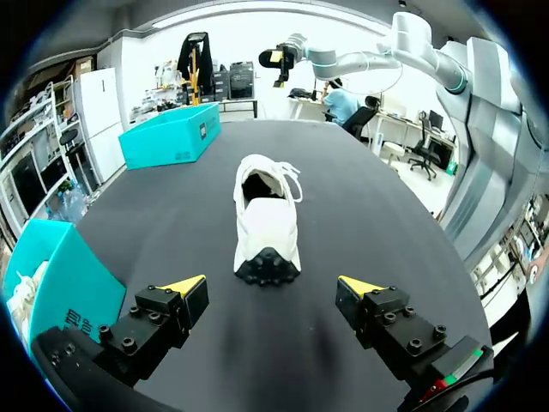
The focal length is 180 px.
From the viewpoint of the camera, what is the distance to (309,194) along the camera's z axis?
1.287 feet

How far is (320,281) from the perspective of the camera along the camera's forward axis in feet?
0.76

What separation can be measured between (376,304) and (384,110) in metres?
3.98

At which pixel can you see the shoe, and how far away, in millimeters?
[266, 218], 175 millimeters

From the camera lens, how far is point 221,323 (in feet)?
0.60

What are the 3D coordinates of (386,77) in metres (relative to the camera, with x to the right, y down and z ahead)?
(2.173, -2.551, 2.253)

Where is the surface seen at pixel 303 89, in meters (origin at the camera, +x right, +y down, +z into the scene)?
(0.499, -2.006, 2.501)

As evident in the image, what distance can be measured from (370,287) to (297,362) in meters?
0.15

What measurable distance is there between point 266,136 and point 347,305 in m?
0.73

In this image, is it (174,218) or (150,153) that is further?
(150,153)

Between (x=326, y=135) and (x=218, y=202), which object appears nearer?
(x=218, y=202)

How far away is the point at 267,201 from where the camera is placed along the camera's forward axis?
174 millimetres

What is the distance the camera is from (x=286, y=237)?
185 millimetres

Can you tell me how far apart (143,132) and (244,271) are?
532mm

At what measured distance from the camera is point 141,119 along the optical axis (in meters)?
2.36

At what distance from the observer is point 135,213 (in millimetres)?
326

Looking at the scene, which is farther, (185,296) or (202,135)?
(202,135)

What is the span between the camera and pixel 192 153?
49.4 cm
